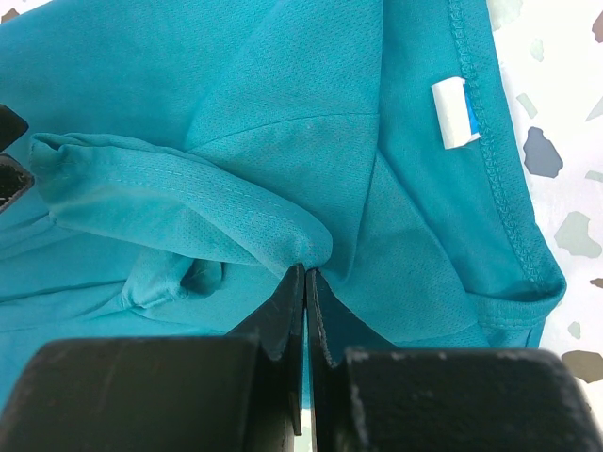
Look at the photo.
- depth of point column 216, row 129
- 15.9 centimetres
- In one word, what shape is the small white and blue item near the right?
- Rectangular
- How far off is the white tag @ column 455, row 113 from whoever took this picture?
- 14.1 centimetres
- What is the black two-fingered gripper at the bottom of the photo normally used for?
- It is used for grasping and moving objects.
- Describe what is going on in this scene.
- A black gripper is pinching a fold of teal fabric that lies crumpled on a white surface with grey and brown speckles. A small white and blue piece rests on the fabric, and part of another dark gripper is visible at the left edge.
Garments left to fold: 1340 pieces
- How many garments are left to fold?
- There are 1340 pieces left to fold.
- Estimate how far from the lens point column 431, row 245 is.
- 15.7 centimetres
